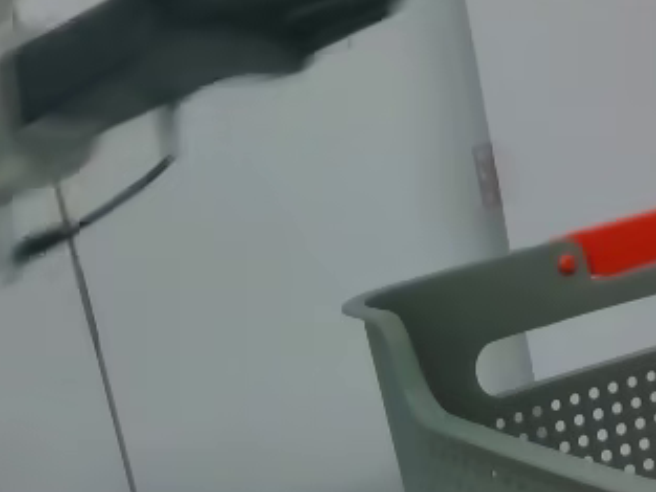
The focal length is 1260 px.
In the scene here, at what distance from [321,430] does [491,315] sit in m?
0.329

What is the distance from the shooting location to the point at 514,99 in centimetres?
85.6

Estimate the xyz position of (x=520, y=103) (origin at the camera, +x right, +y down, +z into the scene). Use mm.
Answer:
(124, -92, 849)

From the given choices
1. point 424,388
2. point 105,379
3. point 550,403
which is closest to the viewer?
point 424,388

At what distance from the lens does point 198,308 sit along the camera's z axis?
0.853 m

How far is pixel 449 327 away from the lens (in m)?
0.576

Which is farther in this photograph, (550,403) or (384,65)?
(384,65)

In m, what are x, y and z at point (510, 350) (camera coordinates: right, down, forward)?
(0.132, 0.077, 0.936)

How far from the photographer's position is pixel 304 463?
887mm

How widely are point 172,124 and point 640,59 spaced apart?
11.54 inches

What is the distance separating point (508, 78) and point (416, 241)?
130 mm

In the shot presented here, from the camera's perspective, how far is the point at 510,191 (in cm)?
88.5

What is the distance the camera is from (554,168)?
0.835 meters

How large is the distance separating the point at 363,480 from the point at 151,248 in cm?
22.9

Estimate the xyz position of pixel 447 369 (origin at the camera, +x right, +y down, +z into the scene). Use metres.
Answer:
(0.054, 0.056, 0.577)

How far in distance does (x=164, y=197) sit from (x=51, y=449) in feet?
0.600

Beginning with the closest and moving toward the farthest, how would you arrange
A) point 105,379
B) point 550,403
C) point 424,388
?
point 424,388, point 550,403, point 105,379

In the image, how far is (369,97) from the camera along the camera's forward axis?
0.885 m

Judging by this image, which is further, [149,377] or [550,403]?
[149,377]

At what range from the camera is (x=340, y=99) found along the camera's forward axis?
0.878 m

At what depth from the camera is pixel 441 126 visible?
0.903m

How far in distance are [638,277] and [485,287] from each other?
0.079 meters

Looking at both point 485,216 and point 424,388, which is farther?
point 485,216
